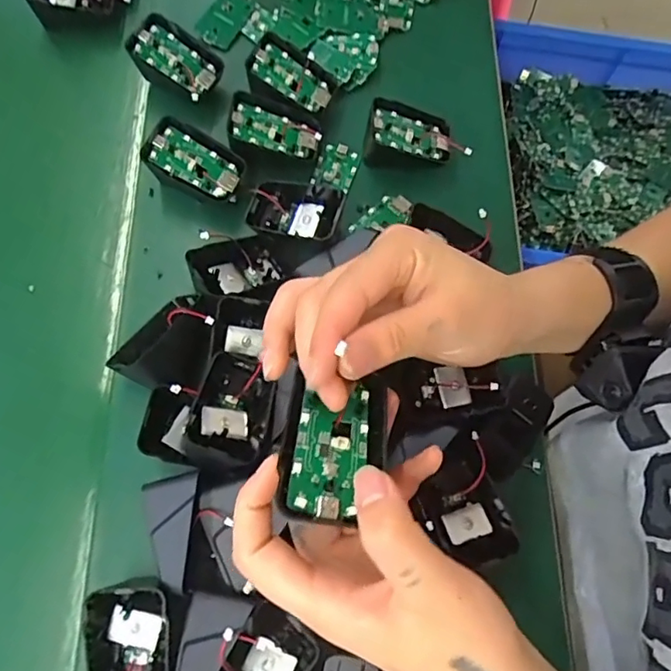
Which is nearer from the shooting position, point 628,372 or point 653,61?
point 628,372

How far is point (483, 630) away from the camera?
0.21 metres

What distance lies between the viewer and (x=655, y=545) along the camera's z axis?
0.25 m

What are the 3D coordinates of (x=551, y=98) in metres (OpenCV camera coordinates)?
(0.344, -0.378, 0.879)

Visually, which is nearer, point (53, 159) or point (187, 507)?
point (187, 507)

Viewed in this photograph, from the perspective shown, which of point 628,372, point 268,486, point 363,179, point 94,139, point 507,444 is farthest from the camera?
point 94,139

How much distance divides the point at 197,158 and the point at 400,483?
0.28 m

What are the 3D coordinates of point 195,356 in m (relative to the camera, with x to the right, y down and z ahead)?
(-0.092, 0.013, 0.363)

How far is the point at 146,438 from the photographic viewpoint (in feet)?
1.08

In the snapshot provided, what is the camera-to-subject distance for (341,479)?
0.755ft

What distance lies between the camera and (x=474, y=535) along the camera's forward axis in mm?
344

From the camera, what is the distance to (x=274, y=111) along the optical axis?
42.4 centimetres

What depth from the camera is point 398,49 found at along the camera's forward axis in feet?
1.59

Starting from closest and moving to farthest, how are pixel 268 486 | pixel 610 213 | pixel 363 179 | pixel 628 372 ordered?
pixel 268 486 → pixel 628 372 → pixel 363 179 → pixel 610 213

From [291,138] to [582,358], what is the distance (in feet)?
0.85

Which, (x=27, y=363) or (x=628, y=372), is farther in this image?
(x=27, y=363)

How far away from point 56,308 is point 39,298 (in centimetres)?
2.2

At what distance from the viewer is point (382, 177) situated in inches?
17.42

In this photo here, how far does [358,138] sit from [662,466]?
12.75 inches

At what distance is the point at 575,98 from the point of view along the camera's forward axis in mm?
879

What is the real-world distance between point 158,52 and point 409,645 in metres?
0.44

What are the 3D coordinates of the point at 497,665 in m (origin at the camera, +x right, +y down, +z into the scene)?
(0.060, 0.122, 0.207)

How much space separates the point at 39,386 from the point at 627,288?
26.04 inches
